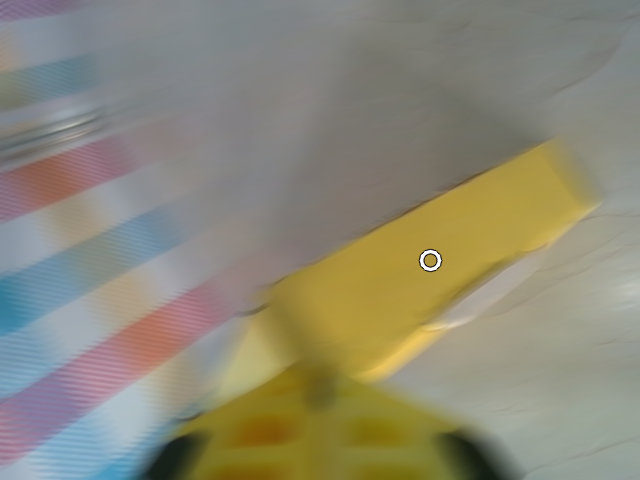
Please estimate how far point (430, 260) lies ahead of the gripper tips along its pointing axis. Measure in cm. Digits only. 2.9
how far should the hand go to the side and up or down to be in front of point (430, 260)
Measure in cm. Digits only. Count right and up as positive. (3.1, 1.9)
